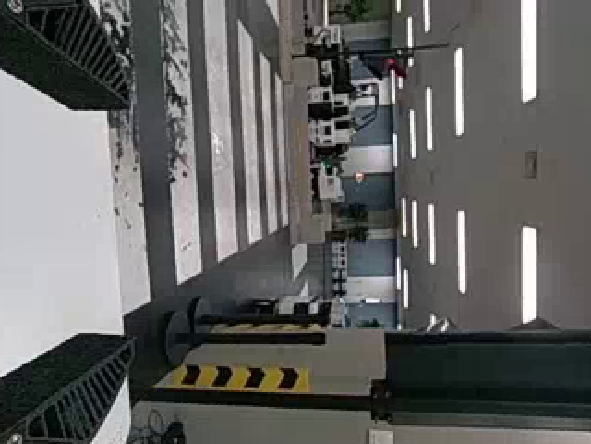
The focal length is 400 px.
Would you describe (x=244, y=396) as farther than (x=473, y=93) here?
No

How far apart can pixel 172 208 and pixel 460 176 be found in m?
4.990

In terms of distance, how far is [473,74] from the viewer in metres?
5.329

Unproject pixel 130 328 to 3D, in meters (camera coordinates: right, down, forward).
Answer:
(-0.789, 0.507, 1.884)

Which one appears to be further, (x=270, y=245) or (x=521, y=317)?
(x=270, y=245)

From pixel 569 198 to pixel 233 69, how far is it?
299.7 cm

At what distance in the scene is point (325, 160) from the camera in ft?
31.766

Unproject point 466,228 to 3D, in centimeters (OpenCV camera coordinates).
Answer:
(247.8, 9.4, 590.1)

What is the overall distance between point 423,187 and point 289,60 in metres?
4.624

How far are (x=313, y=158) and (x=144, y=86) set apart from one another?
7466mm

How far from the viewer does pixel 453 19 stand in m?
6.141

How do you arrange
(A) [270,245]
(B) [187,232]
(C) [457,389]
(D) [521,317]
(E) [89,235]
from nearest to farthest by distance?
1. (E) [89,235]
2. (C) [457,389]
3. (B) [187,232]
4. (D) [521,317]
5. (A) [270,245]

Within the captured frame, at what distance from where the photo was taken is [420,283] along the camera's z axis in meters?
9.773

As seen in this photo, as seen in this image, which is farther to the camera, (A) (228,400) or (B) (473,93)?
(B) (473,93)

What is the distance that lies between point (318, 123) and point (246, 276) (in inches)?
227.91

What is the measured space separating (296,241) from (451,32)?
409.9 cm

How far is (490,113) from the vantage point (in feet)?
15.658

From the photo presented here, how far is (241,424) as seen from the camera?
2230 millimetres

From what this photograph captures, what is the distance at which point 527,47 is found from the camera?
143.73 inches

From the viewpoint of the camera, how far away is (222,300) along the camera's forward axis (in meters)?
3.206

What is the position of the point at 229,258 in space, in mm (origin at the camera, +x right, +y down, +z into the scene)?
(-564, 308, 3421)

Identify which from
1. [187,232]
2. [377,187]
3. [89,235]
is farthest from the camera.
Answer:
[377,187]

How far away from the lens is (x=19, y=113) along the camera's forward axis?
1.271ft
